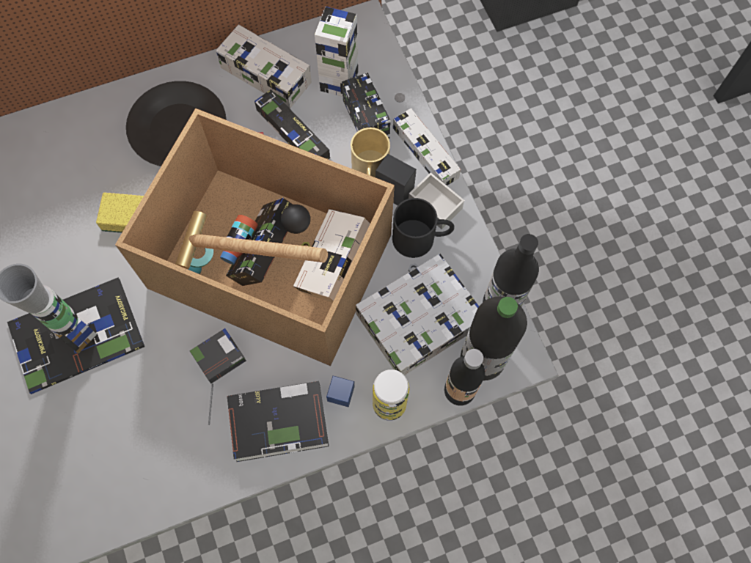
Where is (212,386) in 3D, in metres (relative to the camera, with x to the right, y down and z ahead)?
(-0.310, 0.200, 1.567)

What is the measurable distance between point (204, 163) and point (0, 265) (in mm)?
458

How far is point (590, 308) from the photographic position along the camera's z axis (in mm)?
2504

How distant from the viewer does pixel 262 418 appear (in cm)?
151.4

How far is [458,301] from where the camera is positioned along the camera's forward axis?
1.57m

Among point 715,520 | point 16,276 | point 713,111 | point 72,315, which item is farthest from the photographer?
point 713,111

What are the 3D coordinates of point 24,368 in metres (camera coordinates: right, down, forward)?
(-0.667, 0.165, 1.570)

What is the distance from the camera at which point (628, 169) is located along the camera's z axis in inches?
105.25

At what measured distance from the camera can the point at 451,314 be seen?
5.128ft

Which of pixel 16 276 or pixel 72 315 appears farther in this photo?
pixel 72 315

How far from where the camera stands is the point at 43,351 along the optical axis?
1.58 m

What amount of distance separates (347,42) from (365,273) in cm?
46.2

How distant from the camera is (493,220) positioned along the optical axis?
102.62 inches

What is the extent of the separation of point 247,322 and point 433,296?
354 millimetres

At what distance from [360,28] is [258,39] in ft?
0.79

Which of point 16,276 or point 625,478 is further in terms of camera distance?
point 625,478

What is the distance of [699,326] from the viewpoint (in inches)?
97.87
